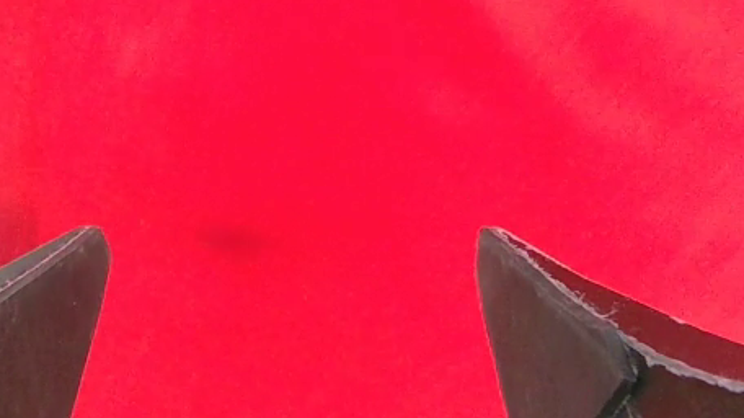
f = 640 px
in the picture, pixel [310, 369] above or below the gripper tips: Below.
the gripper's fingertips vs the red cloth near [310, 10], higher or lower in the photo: Lower.
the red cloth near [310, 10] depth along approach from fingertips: 4 in.
